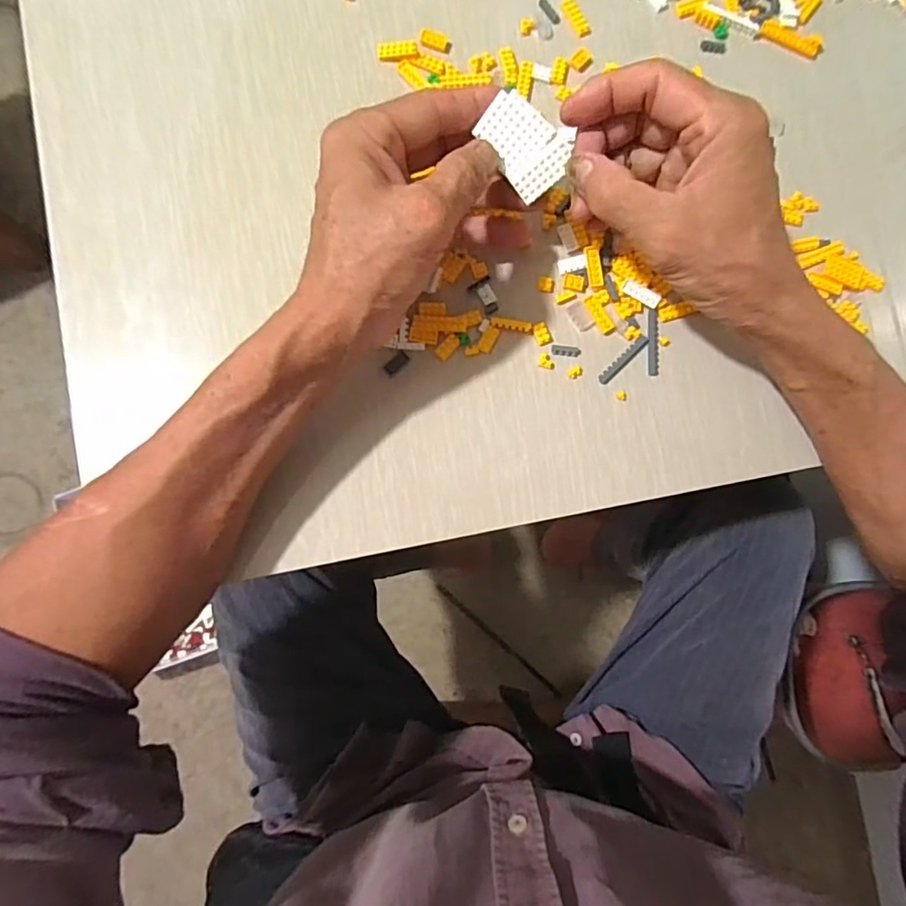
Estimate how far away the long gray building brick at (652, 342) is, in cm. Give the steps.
Opposite edges: (652, 309), (653, 376)
Real span ≈ 4.1 cm
Span in the image = √((653 − 652)² + (376 − 309)²) = 67 px
Focal length ≈ 560 px
Depth = focal length × real span ÷ span in the image = 560 × 4.1 ÷ 67 = 34.3 cm
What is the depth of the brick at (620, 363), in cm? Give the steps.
Opposite edges: (600, 383), (646, 337)
Real span ≈ 3.9 cm
Span in the image = √((646 − 600)² + (383 − 337)²) = 65 px
Depth = focal length × real span ÷ span in the image = 560 × 3.9 ÷ 65 = 33.6 cm
